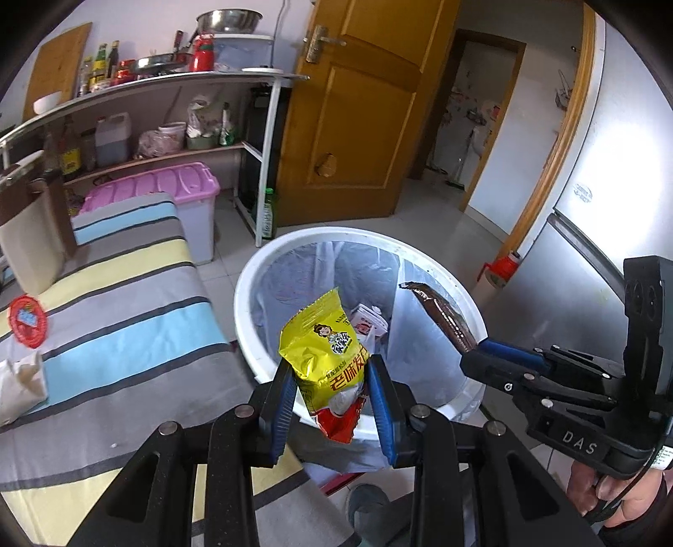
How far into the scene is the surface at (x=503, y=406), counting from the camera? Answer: Its depth is about 681 millimeters.
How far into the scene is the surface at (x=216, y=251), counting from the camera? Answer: Its depth is about 1008 millimeters.
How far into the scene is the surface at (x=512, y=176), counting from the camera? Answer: Its depth is about 1702 millimeters.
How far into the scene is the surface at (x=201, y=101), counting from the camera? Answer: Its depth is about 654 millimeters.
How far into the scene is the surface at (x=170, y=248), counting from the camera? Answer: Its depth is about 229 millimeters.
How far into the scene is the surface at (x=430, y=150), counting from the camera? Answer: Its depth is about 2464 millimeters.
